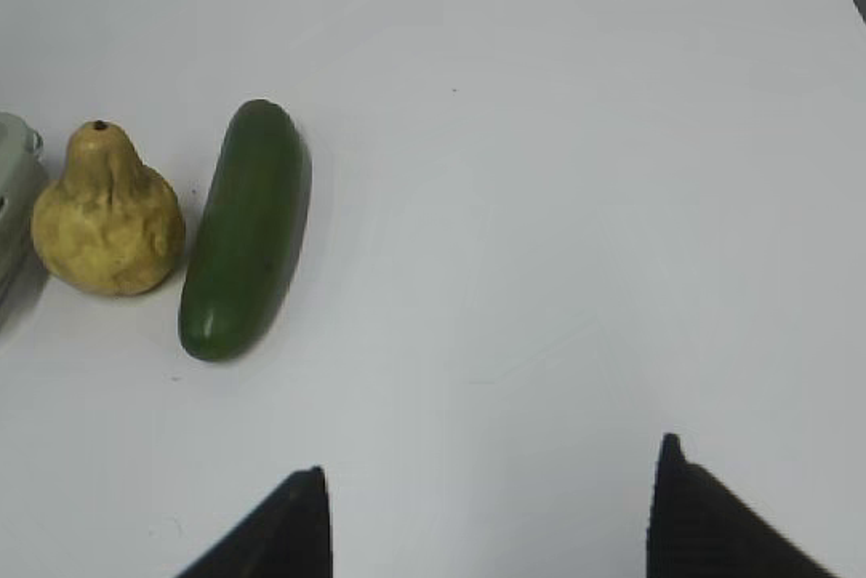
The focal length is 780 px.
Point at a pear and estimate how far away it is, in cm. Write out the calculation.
Location: (106, 216)
Edge pixels: (77, 287), (145, 163)
Apparent size = √((145 − 77)² + (287 − 163)²) = 141 px
Actual size ≈ 7.0 cm
Distance = focal length × actual size / apparent size = 780 × 7.0 / 141 = 38.7 cm
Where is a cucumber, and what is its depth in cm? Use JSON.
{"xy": [247, 229], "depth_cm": 40.1}
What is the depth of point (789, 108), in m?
0.492
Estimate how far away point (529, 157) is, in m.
0.476
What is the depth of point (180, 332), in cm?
38.1
